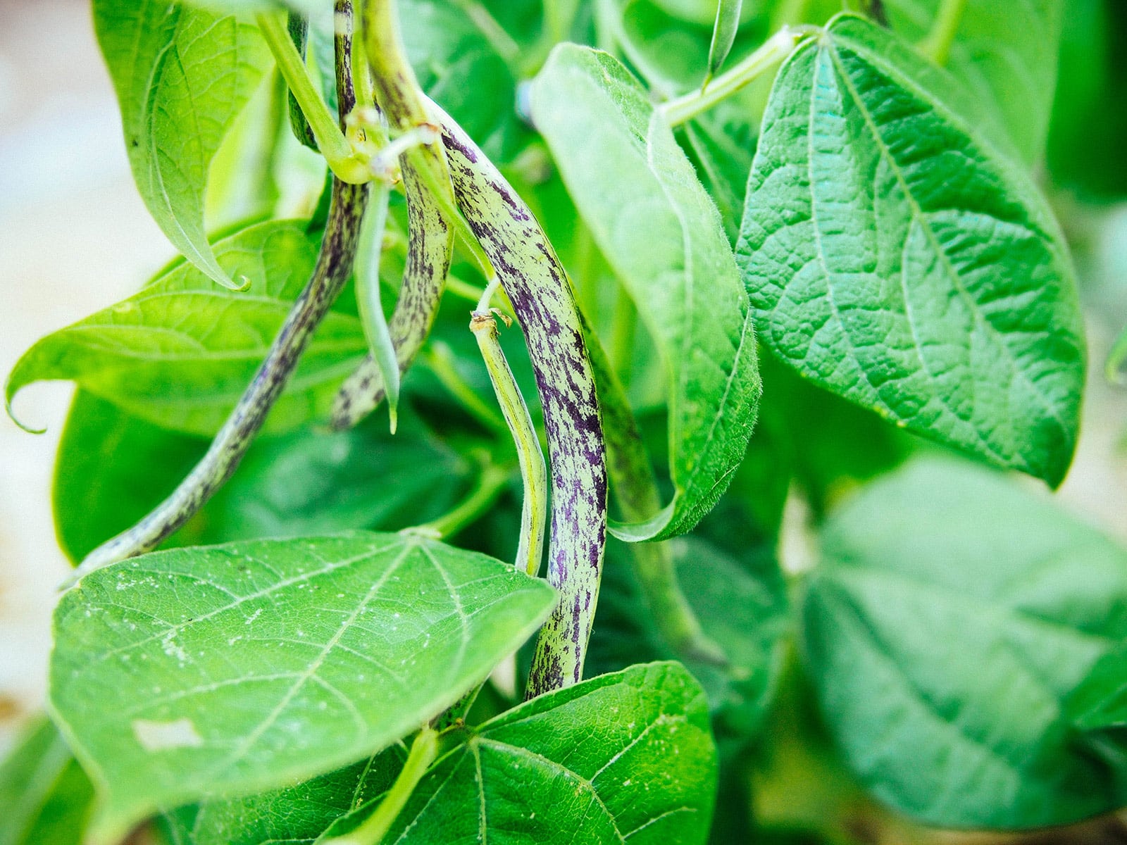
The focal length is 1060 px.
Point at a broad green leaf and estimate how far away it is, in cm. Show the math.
Location: (657, 265)
Edge pixels: (586, 48), (718, 498)
Size in the image = √((718 - 586)² + (498 - 48)²) = 469 px
Real size ≈ 8.9 cm
Depth = focal length · real size / size in the image = 1060 · 8.9 / 469 = 20.1 cm
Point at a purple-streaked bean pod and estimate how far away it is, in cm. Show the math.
Location: (557, 401)
Edge pixels: (439, 108), (580, 676)
Size in the image = √((580 - 439)² + (676 - 108)²) = 585 px
Real size ≈ 12.8 cm
Depth = focal length · real size / size in the image = 1060 · 12.8 / 585 = 23.2 cm
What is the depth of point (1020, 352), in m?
0.280
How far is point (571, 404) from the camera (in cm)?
23.3
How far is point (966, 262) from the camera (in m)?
0.279
